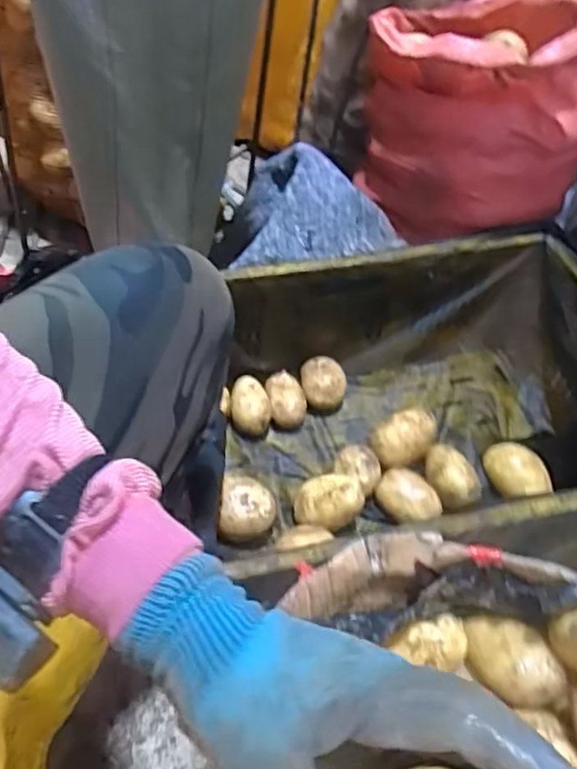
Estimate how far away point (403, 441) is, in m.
0.84
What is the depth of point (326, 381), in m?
0.93
